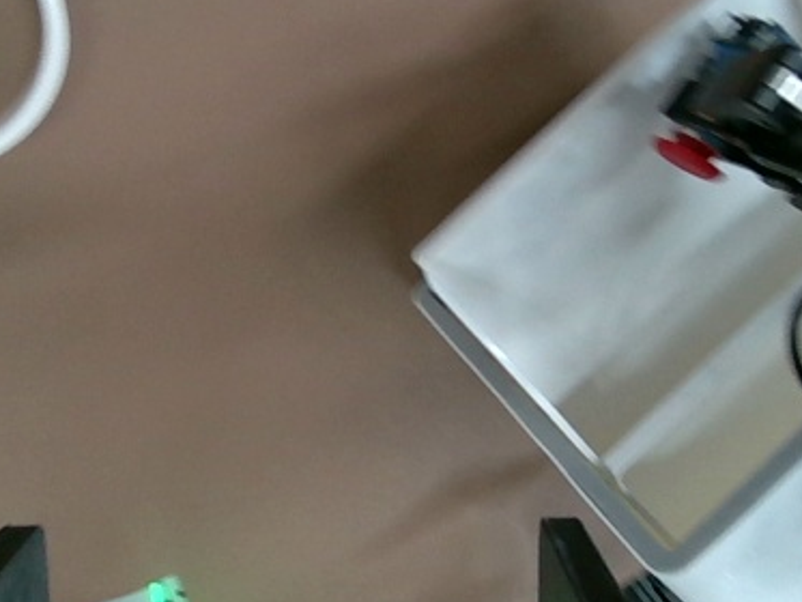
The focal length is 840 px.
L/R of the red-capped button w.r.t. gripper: right
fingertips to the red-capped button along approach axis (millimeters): 285
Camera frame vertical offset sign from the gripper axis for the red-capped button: up
